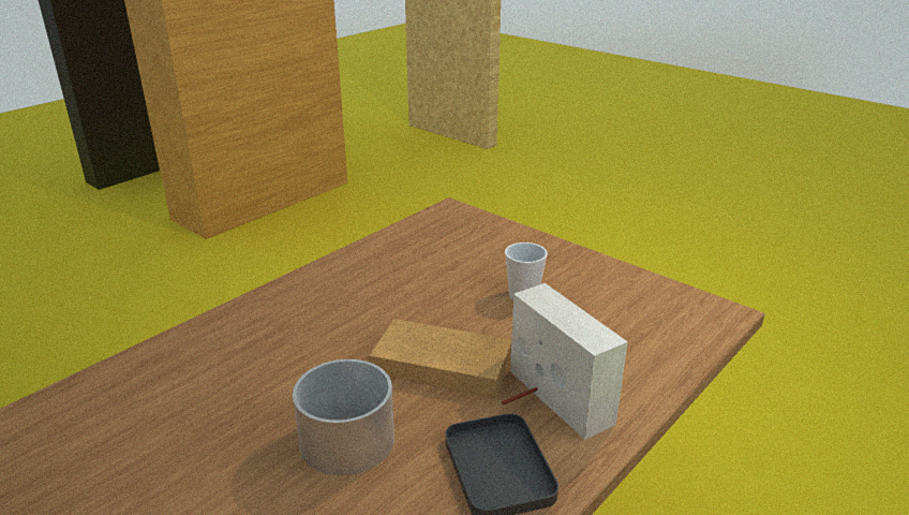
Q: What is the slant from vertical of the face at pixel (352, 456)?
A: 0 degrees
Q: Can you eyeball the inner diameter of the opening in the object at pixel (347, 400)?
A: 12.2 centimetres
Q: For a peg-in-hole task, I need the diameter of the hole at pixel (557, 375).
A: 3.6 centimetres
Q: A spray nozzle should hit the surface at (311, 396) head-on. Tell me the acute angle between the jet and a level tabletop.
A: 0 degrees
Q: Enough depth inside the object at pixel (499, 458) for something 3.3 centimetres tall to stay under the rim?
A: no
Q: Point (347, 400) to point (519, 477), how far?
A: 27.3 centimetres
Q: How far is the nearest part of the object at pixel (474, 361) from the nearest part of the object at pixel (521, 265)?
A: 15.7 centimetres
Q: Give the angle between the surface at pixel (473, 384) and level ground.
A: 90 degrees
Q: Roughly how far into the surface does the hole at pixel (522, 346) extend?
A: 0.4 centimetres
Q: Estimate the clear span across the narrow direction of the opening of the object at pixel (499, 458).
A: 11.2 centimetres
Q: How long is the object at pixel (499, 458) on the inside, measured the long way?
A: 15.7 centimetres
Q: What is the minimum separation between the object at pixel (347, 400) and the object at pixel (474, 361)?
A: 8.2 centimetres
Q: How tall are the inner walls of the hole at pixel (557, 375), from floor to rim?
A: 0.8 centimetres
